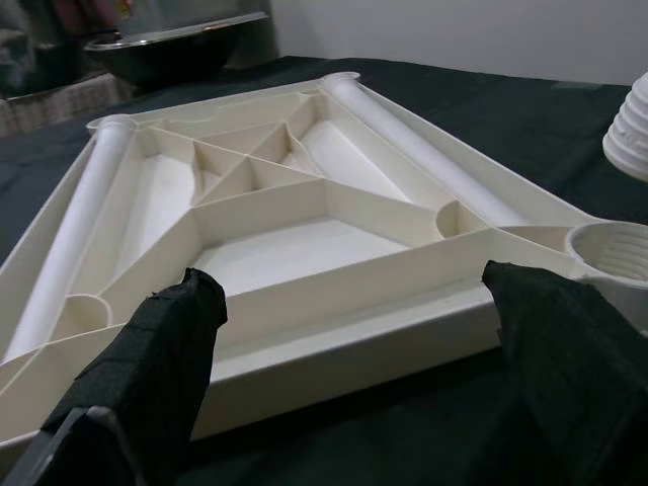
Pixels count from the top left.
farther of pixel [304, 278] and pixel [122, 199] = pixel [122, 199]
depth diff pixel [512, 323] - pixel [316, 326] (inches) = -4.7
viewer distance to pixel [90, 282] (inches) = 9.8
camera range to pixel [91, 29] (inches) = 39.0
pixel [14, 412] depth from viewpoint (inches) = 6.6
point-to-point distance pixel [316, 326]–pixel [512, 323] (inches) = 5.2
